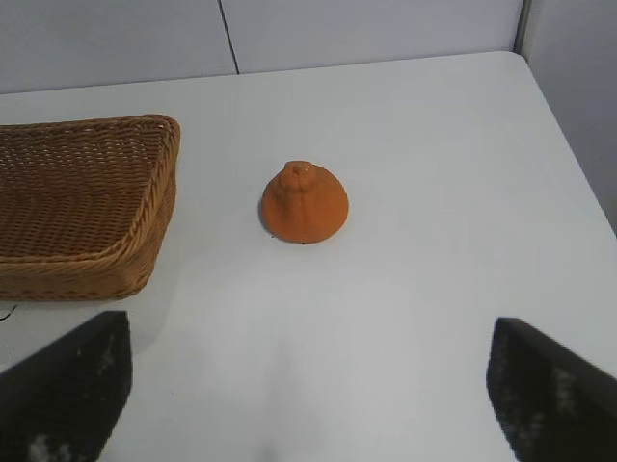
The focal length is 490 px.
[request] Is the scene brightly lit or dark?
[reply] Brightly lit
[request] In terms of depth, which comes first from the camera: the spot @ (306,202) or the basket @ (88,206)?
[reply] the spot @ (306,202)
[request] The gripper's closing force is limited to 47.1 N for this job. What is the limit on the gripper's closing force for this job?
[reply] 47.1 N
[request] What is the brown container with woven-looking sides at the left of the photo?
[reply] It is a basket.
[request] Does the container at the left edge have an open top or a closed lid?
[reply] Open top
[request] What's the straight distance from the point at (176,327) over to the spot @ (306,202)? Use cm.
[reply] 17.2 centimeters
